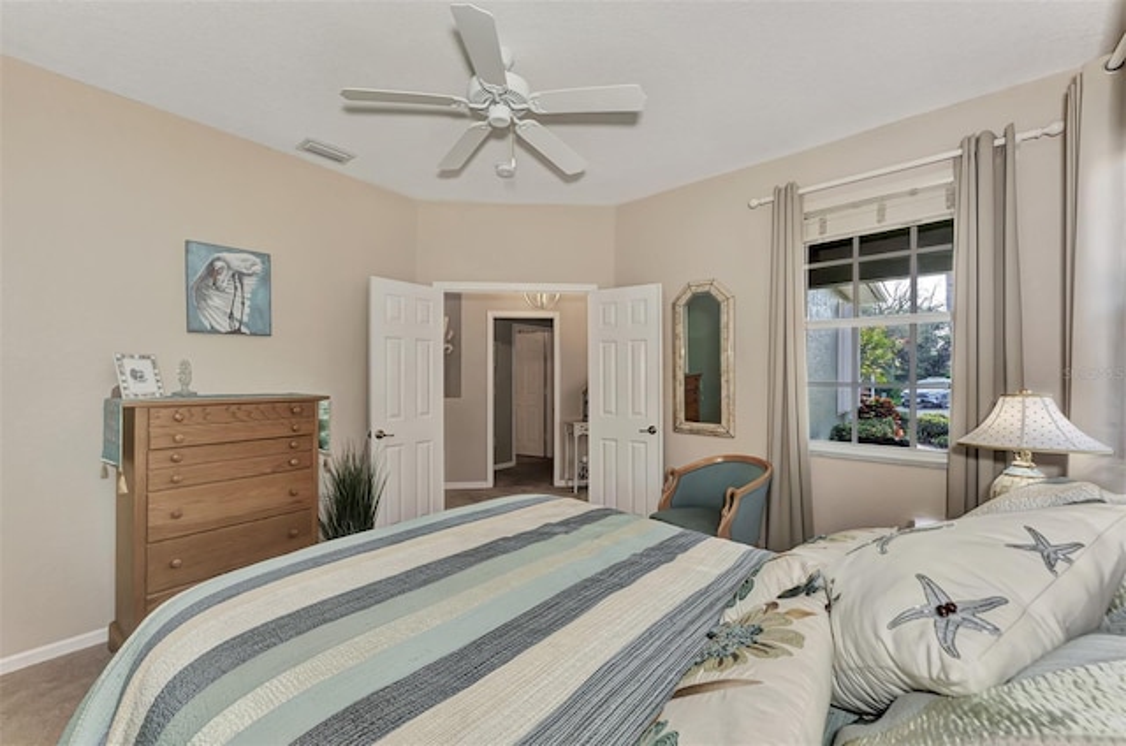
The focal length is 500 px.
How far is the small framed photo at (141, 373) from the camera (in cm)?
260.1
